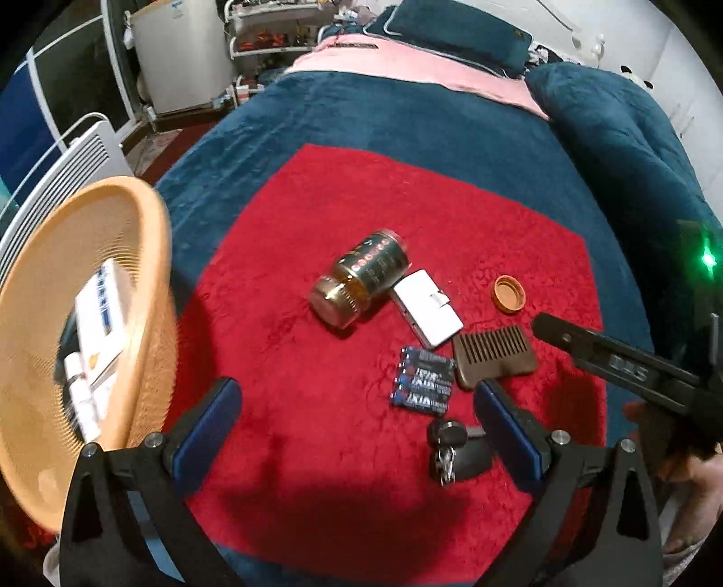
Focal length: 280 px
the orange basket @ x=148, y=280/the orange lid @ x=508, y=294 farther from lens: The orange lid.
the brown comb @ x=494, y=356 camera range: 226 mm.
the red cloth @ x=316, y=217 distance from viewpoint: 267 mm.
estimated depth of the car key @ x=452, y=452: 179 mm.
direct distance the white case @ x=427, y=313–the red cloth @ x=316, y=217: 143 mm.
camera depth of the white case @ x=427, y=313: 228 mm.
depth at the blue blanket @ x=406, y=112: 426 mm.
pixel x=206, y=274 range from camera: 220 mm.
